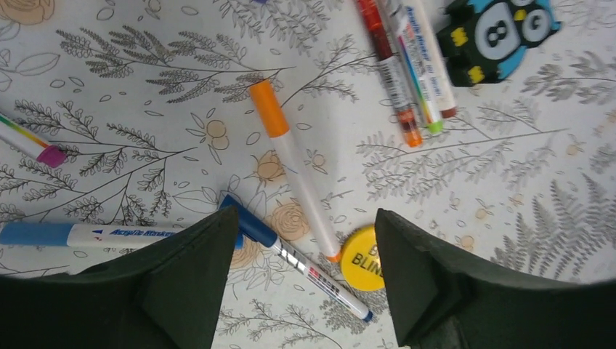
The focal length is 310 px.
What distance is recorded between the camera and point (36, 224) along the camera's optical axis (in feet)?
0.545

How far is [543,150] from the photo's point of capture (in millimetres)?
234

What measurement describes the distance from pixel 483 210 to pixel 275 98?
7.01 inches

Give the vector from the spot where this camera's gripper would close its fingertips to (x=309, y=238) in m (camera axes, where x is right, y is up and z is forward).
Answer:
(0.002, -0.022, 0.061)

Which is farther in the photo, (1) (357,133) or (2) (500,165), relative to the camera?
(2) (500,165)

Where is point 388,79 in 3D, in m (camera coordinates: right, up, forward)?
(0.047, 0.058, 0.184)

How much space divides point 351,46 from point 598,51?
0.186 m

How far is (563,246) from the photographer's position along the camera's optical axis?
26.8 centimetres

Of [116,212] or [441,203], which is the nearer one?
[116,212]

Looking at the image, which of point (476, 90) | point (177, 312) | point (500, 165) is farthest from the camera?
point (500, 165)

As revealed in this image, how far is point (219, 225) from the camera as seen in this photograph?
4.86 inches

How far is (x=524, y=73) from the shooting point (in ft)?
0.696

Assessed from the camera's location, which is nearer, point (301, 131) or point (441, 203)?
point (301, 131)

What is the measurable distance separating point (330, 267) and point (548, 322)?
0.178 meters

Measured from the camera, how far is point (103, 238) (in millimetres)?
169

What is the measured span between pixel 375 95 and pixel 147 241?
159 mm

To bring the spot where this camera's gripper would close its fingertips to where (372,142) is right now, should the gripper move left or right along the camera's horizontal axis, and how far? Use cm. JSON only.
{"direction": "right", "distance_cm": 4.2}

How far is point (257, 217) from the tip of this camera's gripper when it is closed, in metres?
0.057

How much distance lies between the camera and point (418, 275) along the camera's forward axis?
93mm

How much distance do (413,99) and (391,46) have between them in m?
0.036

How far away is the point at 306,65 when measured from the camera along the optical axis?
179 millimetres

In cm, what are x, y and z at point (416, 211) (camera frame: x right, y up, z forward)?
(7.7, -2.4, 22.3)

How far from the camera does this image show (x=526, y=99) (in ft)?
0.717

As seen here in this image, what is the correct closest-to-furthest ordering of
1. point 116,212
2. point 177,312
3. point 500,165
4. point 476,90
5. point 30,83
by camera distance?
point 177,312 < point 30,83 < point 116,212 < point 476,90 < point 500,165

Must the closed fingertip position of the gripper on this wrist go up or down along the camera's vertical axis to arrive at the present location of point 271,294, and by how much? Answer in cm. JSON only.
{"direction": "down", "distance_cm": 6.1}

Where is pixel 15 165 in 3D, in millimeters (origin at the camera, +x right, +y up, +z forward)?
(-152, 6, 160)

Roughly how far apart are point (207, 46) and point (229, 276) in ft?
0.460
